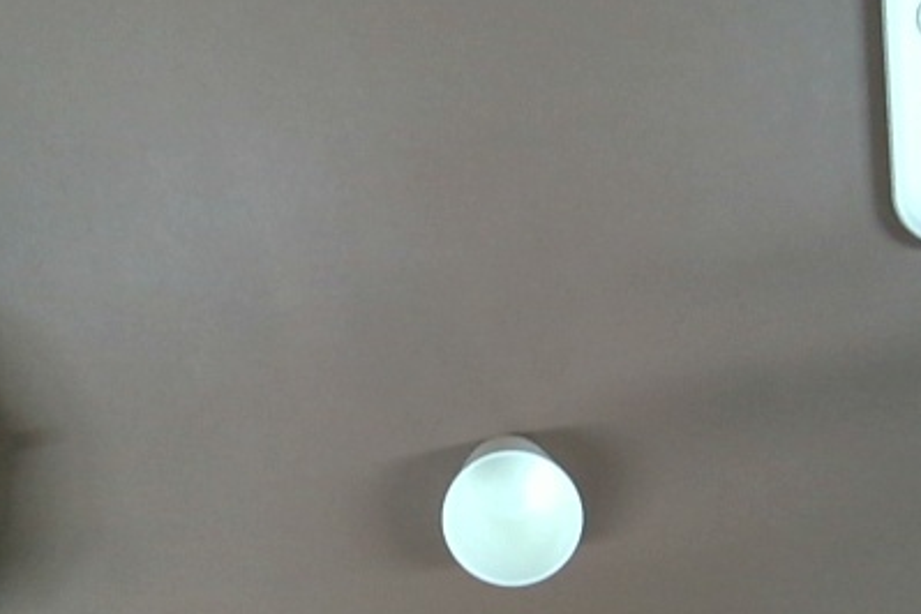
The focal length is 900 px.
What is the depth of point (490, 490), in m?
0.488
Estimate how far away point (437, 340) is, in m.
0.562
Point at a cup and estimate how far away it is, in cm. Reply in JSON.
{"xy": [513, 508], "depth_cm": 48.9}
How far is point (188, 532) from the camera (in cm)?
58.8
